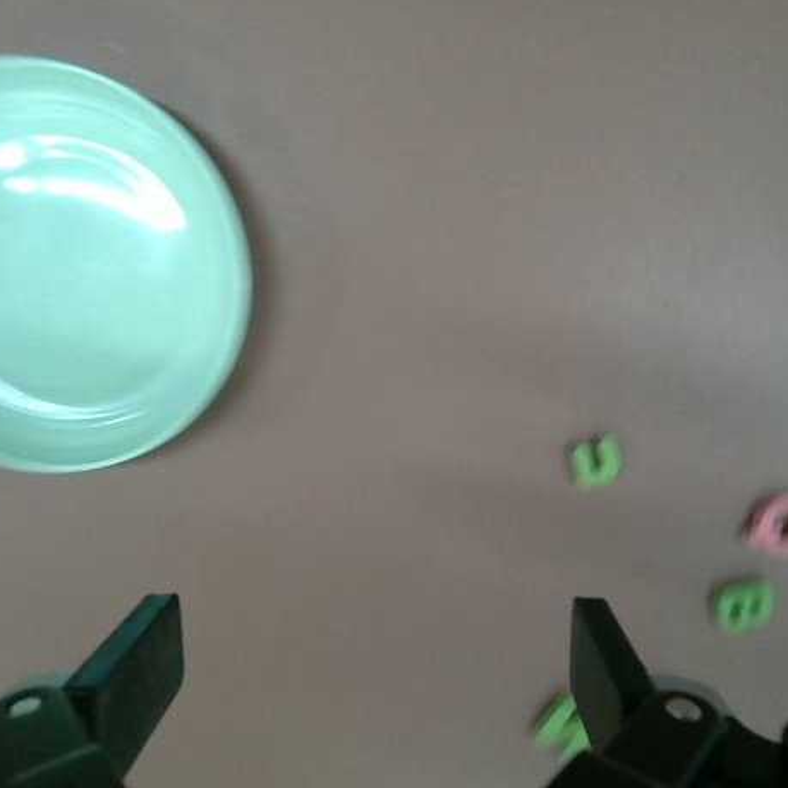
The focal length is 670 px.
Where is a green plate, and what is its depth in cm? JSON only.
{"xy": [59, 273], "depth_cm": 34.0}
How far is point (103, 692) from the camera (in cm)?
11.5
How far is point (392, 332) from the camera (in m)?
0.358
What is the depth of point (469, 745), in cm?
40.7
